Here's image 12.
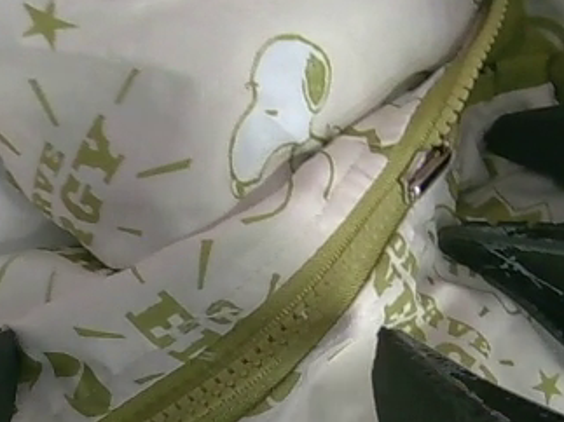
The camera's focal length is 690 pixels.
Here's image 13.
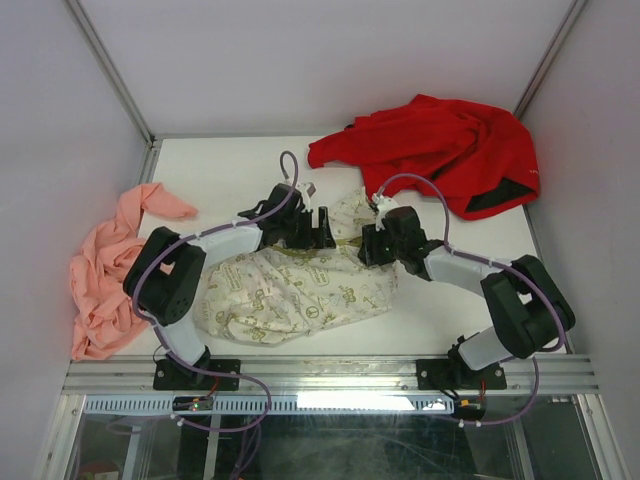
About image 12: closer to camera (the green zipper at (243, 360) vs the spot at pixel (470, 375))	The spot at pixel (470, 375)
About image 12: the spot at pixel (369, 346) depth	0.16 m
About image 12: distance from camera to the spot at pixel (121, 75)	0.12 m
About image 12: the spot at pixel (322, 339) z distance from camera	0.15 m
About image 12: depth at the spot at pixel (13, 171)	0.14 m
